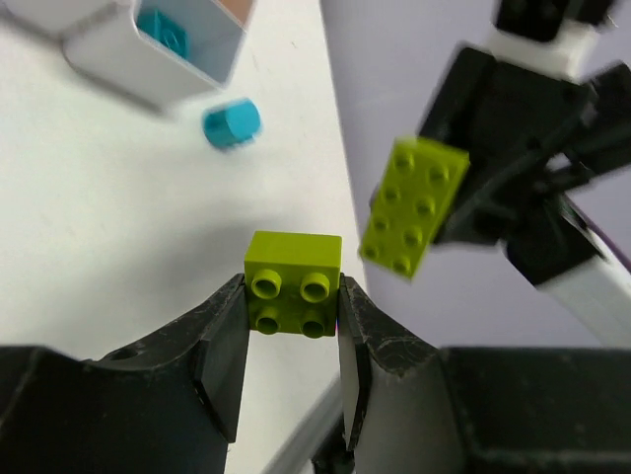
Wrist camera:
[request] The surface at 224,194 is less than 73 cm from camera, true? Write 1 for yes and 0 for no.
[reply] 1
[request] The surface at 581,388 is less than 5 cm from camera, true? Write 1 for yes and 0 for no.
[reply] 1
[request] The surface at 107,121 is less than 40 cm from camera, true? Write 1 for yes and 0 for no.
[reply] 1
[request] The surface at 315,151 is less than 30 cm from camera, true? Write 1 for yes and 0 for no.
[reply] 0
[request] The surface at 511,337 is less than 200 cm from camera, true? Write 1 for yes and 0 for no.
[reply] 1
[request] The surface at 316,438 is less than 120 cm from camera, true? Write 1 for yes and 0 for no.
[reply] 1
